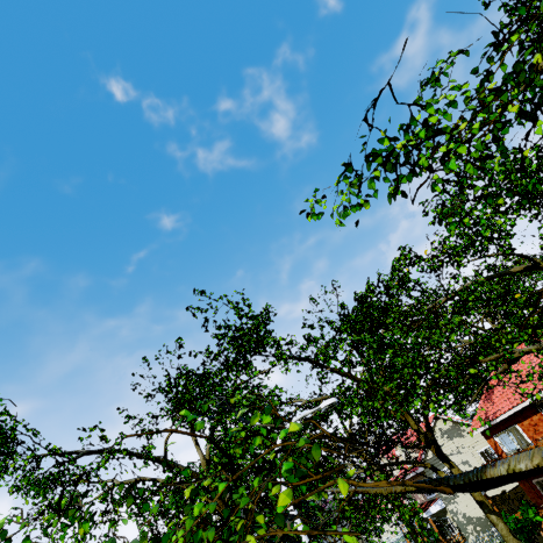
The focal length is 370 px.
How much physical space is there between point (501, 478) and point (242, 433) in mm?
2467

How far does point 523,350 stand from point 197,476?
13.8 meters

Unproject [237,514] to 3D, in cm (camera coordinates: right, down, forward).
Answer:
(-34, 230, 359)

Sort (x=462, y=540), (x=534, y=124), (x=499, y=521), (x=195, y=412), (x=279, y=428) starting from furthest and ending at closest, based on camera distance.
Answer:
(x=462, y=540) > (x=499, y=521) > (x=195, y=412) > (x=534, y=124) > (x=279, y=428)

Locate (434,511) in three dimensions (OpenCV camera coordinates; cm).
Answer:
(1348, 2003, 3297)

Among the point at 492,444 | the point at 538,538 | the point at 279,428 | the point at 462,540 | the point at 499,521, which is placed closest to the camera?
the point at 279,428

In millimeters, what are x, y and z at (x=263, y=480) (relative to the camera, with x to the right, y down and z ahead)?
(-103, 2173, 3950)

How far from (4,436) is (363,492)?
13.3m

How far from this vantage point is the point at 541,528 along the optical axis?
24.5 metres

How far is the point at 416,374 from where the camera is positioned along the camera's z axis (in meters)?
10.7

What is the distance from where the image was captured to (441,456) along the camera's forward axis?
1805 cm

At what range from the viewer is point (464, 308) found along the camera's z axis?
1348 cm

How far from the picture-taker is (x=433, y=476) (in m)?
34.5

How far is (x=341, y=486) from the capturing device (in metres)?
2.67

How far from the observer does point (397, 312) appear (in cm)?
1539

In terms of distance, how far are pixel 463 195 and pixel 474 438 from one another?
39.6m

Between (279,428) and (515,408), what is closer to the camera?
(279,428)

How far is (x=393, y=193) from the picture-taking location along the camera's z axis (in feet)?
13.0

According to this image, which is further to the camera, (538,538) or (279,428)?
(538,538)

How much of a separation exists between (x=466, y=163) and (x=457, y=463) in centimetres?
3832

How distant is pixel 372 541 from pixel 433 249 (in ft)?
46.3

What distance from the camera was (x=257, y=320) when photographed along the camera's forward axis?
15.0 meters

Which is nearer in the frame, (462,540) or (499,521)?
(499,521)
